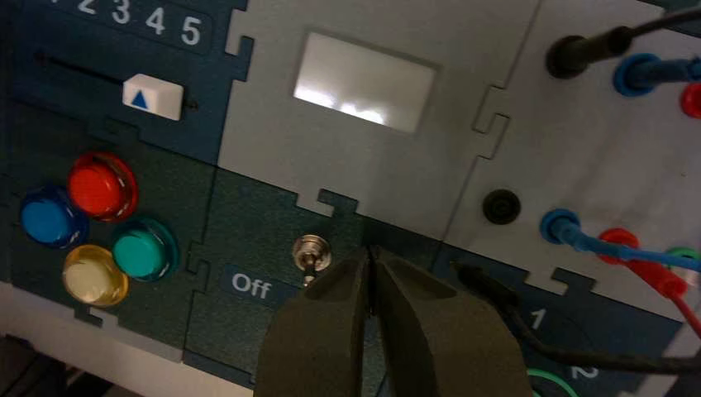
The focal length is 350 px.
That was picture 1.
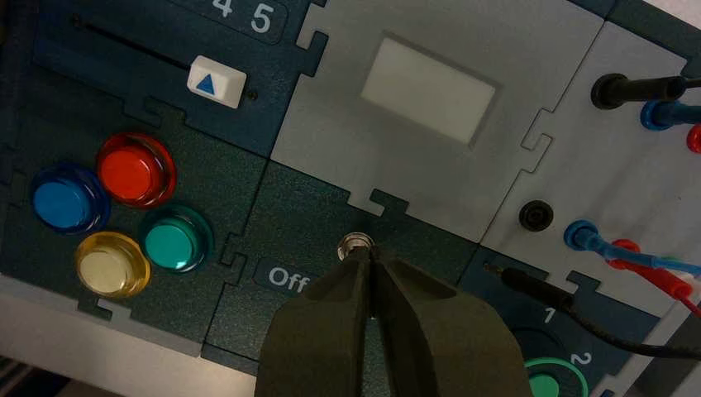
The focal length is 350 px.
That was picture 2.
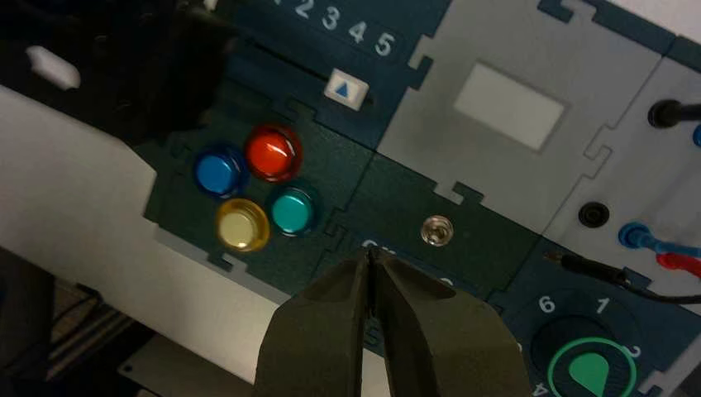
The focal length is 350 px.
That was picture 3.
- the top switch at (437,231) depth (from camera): 19.7 cm
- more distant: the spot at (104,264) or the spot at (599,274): The spot at (104,264)
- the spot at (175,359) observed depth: 49.0 cm
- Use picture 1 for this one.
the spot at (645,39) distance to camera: 11.7 cm
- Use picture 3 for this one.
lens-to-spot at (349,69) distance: 18.6 cm
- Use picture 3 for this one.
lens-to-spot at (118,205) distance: 30.8 cm
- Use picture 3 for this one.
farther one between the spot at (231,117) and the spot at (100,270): The spot at (100,270)
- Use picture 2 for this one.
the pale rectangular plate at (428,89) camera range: 14.3 cm
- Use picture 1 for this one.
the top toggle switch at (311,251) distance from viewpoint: 15.3 cm
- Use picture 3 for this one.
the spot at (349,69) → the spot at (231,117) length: 7.1 cm
